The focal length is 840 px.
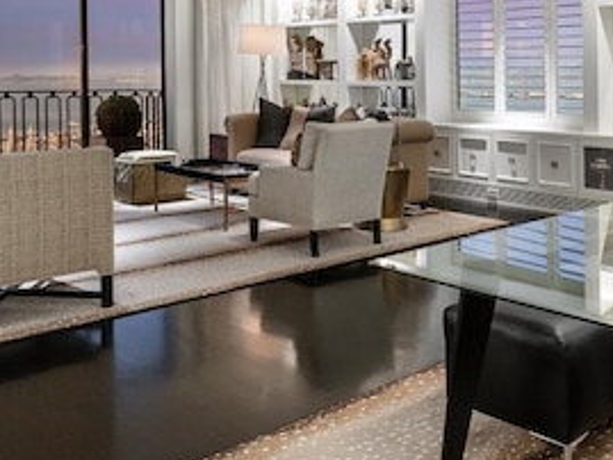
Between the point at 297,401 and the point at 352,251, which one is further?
the point at 352,251

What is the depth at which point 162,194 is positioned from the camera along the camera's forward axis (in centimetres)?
776

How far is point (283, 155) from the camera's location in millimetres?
7570

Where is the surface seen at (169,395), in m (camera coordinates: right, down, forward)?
(-0.51, 0.62, 3.31)

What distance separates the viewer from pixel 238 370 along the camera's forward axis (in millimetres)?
3551

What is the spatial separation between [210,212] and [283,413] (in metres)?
4.32

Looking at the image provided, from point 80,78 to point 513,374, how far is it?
305 inches

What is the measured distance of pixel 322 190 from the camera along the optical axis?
17.8 ft

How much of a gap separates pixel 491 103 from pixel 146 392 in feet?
18.4

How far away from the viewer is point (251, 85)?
9.94m

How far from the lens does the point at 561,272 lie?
2.38 meters

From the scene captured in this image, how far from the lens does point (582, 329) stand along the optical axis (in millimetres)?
2509

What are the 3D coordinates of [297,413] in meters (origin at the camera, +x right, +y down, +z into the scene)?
(-0.02, 0.66, 3.09)

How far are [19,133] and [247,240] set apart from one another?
14.0ft

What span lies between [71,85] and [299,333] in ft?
20.7

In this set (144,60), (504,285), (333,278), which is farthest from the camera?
(144,60)

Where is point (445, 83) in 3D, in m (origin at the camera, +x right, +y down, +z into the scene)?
(1.41, -1.49, 8.32)

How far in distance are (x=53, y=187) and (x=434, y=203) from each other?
4293mm

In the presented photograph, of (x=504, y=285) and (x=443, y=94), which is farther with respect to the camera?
(x=443, y=94)

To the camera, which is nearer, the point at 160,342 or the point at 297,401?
the point at 297,401

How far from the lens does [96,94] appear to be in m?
9.55

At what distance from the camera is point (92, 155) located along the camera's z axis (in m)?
4.36

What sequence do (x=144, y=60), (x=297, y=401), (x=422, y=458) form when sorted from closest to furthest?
(x=422, y=458), (x=297, y=401), (x=144, y=60)
